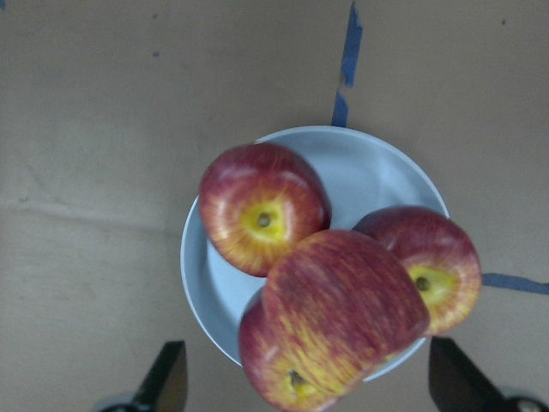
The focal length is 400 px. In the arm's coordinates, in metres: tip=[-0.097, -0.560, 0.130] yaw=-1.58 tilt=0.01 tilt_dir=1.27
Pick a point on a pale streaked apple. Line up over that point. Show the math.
Pale streaked apple: pixel (342, 300)
Going straight down, the gripper lands at: (304, 338)
Gap right in the picture ≈ 0.016 m
Gap up in the picture ≈ 0.018 m
Picture right, in the arm's axes = (cos(yaw), sin(yaw)) = (cos(-1.58), sin(-1.58)) = (-0.009, -1.000)
Picture up, in the arm's axes = (-sin(yaw), cos(yaw)) = (1.000, -0.009)
Move = gap right × picture right + gap up × picture up = 0.016 × (-0.009, -1.000) + 0.018 × (1.000, -0.009) = (0.018, -0.016) m
New position = tip + move = (-0.097, -0.560) + (0.018, -0.016) = (-0.079, -0.576) m
Length of the move = √(0.018² + (-0.016)²) = 0.024 m
Lined up to begin with (within 0.02 m)? 0.024 ≥ 0.02, so no
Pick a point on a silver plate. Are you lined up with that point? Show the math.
Silver plate: pixel (377, 163)
Going straight down, the gripper lands at: (304, 338)
Gap right in the picture ≈ 0.054 m
Gap up in the picture ≈ 0.075 m
Picture right, in the arm's axes = (cos(yaw), sin(yaw)) = (cos(-1.58), sin(-1.58)) = (-0.009, -1.000)
Picture up, in the arm's axes = (-sin(yaw), cos(yaw)) = (1.000, -0.009)
Move = gap right × picture right + gap up × picture up = 0.054 × (-0.009, -1.000) + 0.075 × (1.000, -0.009) = (0.075, -0.055) m
New position = tip + move = (-0.097, -0.560) + (0.075, -0.055) = (-0.022, -0.615) m
Length of the move = √(0.075² + (-0.055)²) = 0.093 m
Lined up (within 0.02 m)? 0.093 ≥ 0.02, so no
